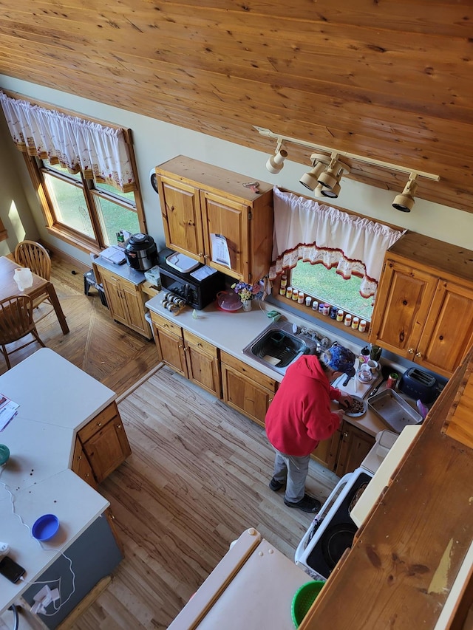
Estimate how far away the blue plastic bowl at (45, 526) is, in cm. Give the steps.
Edge pixels: (31, 528), (59, 528)
True span ≈ 15.0 cm
Span in pixels = 59 - 31 = 28 px
Focal length ≈ 450 px
Depth = focal length * true span / span in pixels = 450 * 15.0 / 28 = 241.1 cm
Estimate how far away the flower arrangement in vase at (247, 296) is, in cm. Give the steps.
Edge pixels: (245, 283), (245, 311)
True span ≈ 24.2 cm
Span in pixels = 311 - 283 = 28 px
Depth = focal length * true span / span in pixels = 450 * 24.2 / 28 = 388.9 cm
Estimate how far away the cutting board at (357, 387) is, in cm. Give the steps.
Edge pixels: (332, 385), (381, 380)
True span ≈ 35.9 cm
Span in pixels = sqrt((381 - 332)^2 + (385 - 380)^2) = 49 px
Depth = focal length * true span / span in pixels = 450 * 35.9 / 49 = 329.7 cm
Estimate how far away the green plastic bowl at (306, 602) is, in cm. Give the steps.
Edge pixels: (323, 580), (294, 627)
True span ≈ 17.9 cm
Span in pixels = sqrt((323 - 294)^2 + (627 - 580)^2) = 55 px
Depth = focal length * true span / span in pixels = 450 * 17.9 / 55 = 146.5 cm
